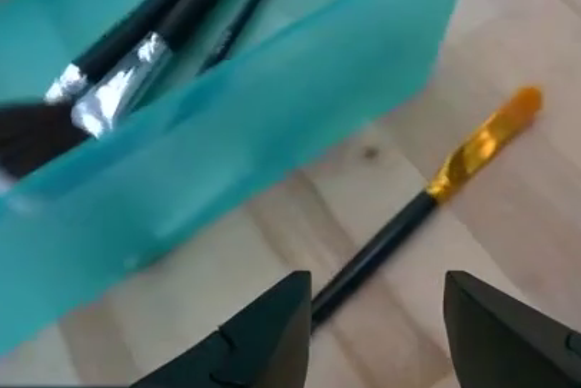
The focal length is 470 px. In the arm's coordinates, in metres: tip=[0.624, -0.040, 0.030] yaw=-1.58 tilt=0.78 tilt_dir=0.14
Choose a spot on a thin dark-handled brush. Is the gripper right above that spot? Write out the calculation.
Thin dark-handled brush: at (381, 245)
Where the gripper would land: (390, 318)
Error right in the image ≈ -0.001 m
Error up in the image ≈ 0.023 m
Image right, in the arm's axes = (cos(yaw), sin(yaw)) = (cos(-1.58), sin(-1.58)) = (-0.009, -1.000)
Image up, in the arm's axes = (-sin(yaw), cos(yaw)) = (1.000, -0.009)
Move = error right × image right + error up × image up = -0.001 × (-0.009, -1.000) + 0.023 × (1.000, -0.009) = (0.023, 0.001) m
New position = tip + move = (0.624, -0.040) + (0.023, 0.001) = (0.647, -0.039) m
Distance to move = √(0.023² + 0.001²) = 0.023 m
Lined up (within 0.02 m)? 0.023 ≥ 0.02, so no
